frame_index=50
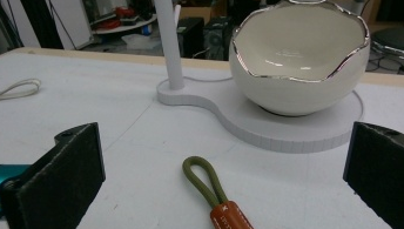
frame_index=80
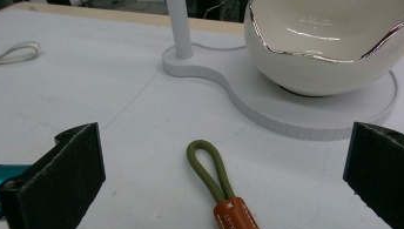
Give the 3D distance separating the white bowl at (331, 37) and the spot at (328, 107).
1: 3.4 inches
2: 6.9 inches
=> 1
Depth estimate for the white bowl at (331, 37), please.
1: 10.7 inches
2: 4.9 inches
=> 1
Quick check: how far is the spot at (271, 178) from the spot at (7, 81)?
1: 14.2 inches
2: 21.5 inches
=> 1
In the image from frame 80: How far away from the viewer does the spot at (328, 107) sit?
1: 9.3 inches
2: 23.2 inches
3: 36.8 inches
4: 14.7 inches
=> 1
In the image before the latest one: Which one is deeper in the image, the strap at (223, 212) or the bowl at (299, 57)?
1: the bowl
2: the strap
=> 1
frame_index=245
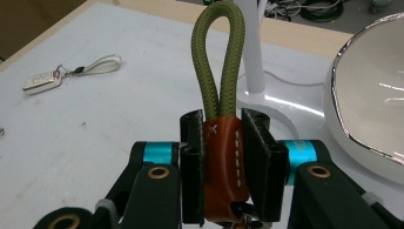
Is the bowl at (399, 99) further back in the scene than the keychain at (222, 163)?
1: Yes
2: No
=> 1
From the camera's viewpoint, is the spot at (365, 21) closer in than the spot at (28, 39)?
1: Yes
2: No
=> 1
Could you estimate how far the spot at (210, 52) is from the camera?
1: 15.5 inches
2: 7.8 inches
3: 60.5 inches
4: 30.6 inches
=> 1
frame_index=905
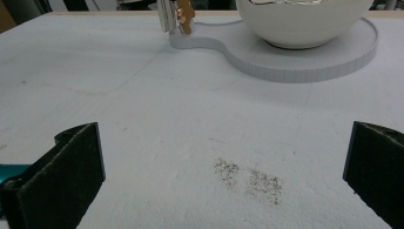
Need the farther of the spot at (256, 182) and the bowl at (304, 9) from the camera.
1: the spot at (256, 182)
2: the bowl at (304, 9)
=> 2
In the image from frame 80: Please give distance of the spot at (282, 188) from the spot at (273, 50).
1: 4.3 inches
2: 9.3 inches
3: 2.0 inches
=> 1
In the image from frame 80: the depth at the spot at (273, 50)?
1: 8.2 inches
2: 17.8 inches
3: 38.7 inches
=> 1
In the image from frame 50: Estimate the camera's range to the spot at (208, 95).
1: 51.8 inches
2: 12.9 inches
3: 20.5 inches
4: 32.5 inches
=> 2
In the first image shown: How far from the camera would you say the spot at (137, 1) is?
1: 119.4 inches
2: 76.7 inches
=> 1
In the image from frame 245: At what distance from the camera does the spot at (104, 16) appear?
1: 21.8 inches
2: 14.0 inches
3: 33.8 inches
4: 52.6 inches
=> 1
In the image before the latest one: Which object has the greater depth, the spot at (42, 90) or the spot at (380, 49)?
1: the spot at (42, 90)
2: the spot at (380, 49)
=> 1
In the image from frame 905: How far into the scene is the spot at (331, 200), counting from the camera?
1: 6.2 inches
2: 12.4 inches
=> 1
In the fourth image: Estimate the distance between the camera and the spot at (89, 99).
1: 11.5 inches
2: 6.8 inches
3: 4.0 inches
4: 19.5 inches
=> 1
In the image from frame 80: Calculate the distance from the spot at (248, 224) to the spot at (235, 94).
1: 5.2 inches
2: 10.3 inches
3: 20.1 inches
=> 1
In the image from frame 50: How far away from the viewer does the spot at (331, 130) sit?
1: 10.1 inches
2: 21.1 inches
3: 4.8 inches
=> 1
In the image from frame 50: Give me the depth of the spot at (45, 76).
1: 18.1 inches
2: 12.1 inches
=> 1
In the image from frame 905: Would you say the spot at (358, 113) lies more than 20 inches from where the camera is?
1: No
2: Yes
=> 1
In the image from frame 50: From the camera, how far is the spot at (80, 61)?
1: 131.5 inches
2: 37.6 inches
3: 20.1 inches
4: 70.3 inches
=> 3
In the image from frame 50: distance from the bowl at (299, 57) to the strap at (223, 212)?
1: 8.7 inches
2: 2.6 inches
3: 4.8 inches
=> 1
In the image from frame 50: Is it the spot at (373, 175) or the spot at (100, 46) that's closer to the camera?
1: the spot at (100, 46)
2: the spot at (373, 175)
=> 2
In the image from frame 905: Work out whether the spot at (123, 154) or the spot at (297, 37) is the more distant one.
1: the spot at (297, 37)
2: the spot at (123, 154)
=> 1
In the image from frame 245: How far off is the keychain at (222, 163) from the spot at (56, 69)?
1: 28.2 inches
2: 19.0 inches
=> 2
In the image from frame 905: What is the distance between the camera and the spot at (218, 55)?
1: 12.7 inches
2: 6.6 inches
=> 1
